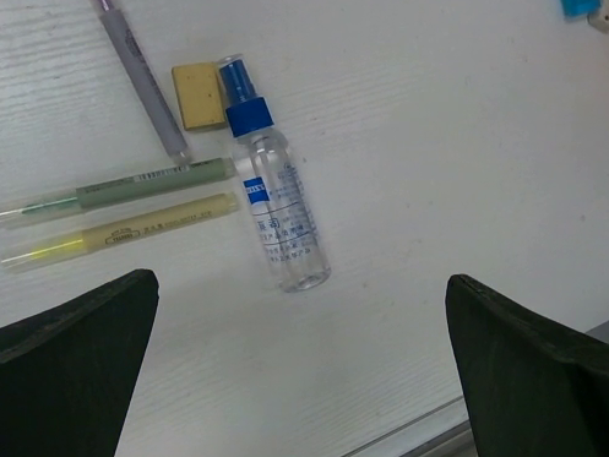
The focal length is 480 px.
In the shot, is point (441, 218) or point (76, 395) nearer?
point (76, 395)

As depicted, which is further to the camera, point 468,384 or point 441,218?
point 441,218

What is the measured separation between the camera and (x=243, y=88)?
25.1 centimetres

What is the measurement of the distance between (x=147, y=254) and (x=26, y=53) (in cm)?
11.5

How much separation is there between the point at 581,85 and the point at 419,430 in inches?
11.10

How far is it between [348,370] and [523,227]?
0.544 feet

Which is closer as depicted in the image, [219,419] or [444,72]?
[219,419]

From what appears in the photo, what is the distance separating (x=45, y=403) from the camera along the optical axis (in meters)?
0.092

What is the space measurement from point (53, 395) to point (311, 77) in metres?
0.231

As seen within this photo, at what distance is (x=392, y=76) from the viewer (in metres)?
0.301

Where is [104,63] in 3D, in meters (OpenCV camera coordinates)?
(-0.102, -0.085, 0.246)

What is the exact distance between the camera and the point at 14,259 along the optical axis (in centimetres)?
24.0

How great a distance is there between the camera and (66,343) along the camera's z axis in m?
0.099

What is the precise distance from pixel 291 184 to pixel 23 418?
18.4 cm

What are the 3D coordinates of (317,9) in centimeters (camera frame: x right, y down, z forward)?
(0.8, -12.9, 28.1)

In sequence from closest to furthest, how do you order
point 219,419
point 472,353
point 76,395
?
point 76,395 < point 472,353 < point 219,419

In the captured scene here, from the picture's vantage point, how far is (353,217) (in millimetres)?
301

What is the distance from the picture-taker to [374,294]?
1.018 feet

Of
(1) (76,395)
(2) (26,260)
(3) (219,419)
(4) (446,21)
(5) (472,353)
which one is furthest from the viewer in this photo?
(4) (446,21)

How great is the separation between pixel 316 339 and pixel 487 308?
197 mm

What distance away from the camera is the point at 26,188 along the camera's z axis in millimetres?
239

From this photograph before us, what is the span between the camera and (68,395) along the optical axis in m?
0.100

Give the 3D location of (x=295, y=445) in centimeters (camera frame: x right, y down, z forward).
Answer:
(-0.5, 13.7, 30.2)
